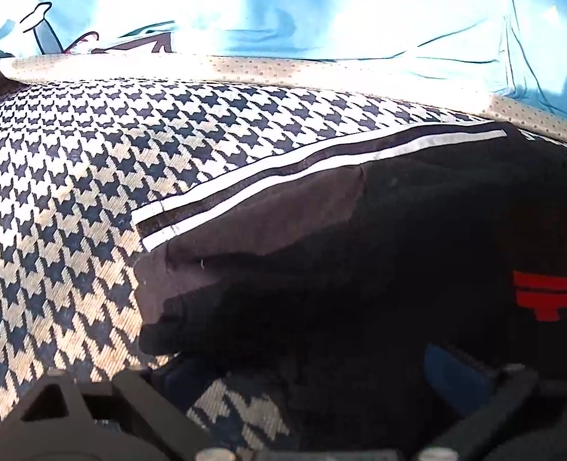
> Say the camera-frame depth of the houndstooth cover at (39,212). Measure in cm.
Approx. 21.6 centimetres
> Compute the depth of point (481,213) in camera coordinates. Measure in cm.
Approx. 19.2 centimetres
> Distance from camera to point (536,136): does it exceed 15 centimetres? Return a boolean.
True
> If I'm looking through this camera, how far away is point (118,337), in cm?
Approx. 16.0 centimetres
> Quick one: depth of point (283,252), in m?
Approx. 0.169 metres
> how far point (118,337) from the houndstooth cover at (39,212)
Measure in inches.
Approx. 4.8 inches
